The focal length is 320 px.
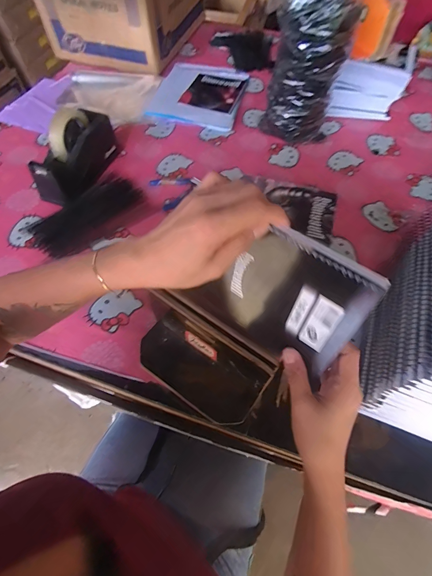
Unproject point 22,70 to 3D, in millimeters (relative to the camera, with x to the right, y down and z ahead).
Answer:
(-1246, -1405, 2040)

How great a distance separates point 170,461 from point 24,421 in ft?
3.42

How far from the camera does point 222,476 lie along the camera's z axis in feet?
1.96

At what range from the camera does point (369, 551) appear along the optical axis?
118.0 cm

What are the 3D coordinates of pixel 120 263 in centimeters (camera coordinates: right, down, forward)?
(-8.6, -2.2, 28.4)

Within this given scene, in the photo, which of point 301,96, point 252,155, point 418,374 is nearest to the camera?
point 418,374

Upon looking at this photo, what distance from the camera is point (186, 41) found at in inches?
42.91

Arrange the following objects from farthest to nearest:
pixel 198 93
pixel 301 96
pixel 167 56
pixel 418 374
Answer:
pixel 167 56 → pixel 198 93 → pixel 301 96 → pixel 418 374

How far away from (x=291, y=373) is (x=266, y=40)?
1.18 m

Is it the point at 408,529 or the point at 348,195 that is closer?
the point at 348,195

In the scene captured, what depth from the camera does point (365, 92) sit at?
0.80 m

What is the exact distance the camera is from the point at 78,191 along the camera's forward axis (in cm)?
67.4

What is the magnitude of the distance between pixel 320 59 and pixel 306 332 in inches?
22.48

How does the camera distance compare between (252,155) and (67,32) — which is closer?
(252,155)

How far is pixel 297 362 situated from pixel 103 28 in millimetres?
1086

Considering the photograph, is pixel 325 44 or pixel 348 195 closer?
pixel 325 44

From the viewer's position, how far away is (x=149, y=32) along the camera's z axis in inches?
34.05

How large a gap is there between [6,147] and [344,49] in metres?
0.79

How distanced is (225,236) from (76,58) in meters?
1.05

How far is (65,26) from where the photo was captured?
3.041ft

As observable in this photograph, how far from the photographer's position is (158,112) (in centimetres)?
83.5

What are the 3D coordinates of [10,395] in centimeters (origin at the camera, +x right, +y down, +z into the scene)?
(-88.1, 46.0, 135.9)

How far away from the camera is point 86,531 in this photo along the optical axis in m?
0.25
